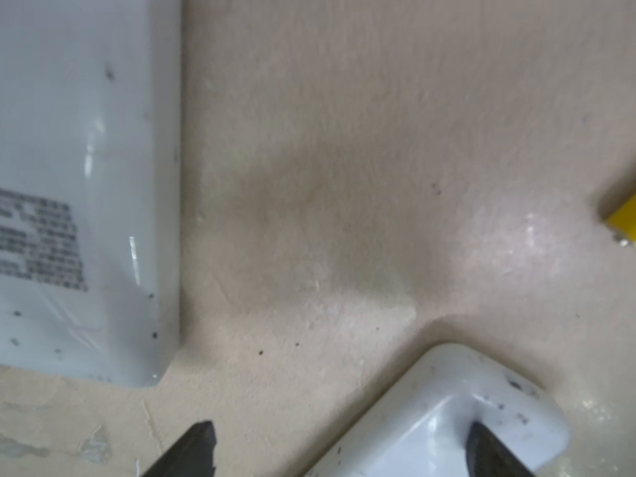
The remote near [414, 458] is positioned to the gripper's right.
Viewed through the wrist-mounted camera, the remote near [414, 458] is displaced vertically from the gripper's boresight by 0.01 meters down.
